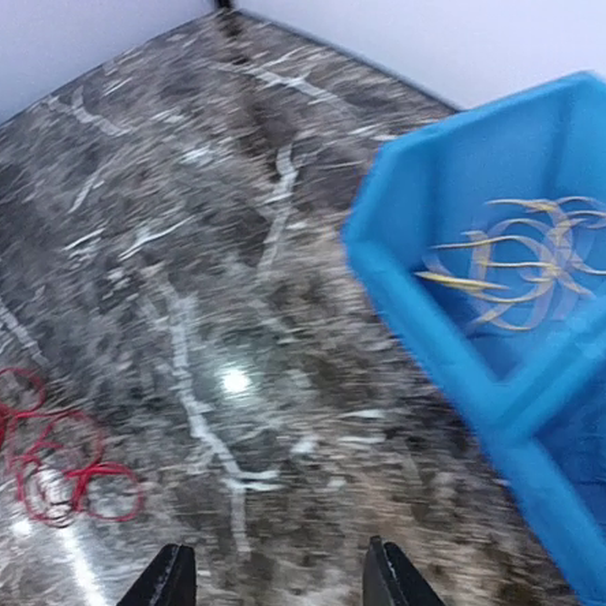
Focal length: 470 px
Whether the blue bin at (568,137) is to the gripper's right.
yes

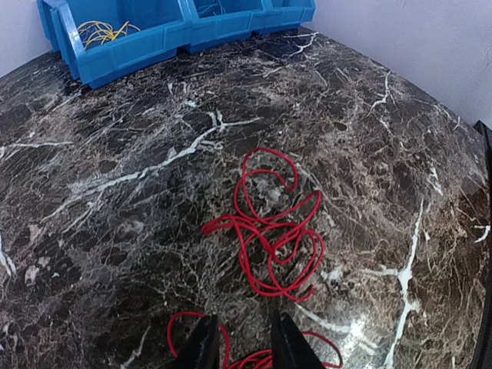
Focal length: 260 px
Whether the blue bin at (195,26) is to the gripper's right.
no

